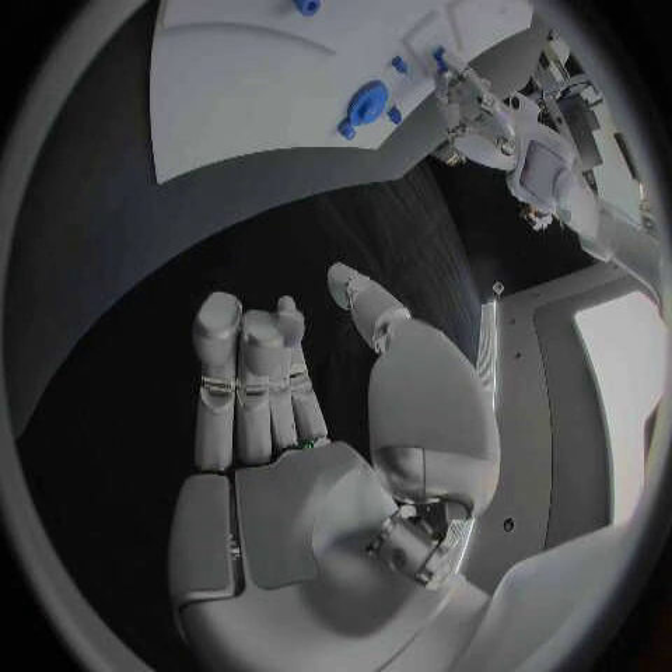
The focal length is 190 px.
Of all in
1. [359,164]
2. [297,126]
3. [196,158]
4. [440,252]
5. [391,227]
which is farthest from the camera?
[440,252]

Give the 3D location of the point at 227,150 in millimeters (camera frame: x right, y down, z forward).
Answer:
(-100, -143, 133)

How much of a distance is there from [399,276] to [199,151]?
110.6 centimetres

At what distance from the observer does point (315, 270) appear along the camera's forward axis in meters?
0.655

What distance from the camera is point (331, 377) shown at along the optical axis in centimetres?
60.7

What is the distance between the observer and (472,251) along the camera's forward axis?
8.550 feet

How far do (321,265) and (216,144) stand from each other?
565 mm

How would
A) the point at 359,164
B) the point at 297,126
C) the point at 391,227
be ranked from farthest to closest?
the point at 391,227
the point at 359,164
the point at 297,126

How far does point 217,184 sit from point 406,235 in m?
1.384

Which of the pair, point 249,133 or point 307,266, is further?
point 307,266

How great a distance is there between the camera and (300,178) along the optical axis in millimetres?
283

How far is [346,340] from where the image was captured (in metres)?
0.681

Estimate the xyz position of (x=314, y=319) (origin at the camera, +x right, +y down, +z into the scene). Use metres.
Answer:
(-0.052, -0.040, 0.610)

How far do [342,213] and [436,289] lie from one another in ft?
3.558

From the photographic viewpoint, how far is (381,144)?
1.066 ft

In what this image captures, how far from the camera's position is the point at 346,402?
2.056 feet

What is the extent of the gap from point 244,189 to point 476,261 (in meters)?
3.726

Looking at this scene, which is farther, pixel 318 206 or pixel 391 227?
pixel 391 227

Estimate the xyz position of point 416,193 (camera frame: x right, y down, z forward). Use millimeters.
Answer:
(929, -1223, 1703)

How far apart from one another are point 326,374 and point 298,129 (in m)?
0.521

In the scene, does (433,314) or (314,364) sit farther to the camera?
(433,314)

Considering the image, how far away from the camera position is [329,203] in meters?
0.779

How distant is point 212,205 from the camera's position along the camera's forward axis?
0.628 ft
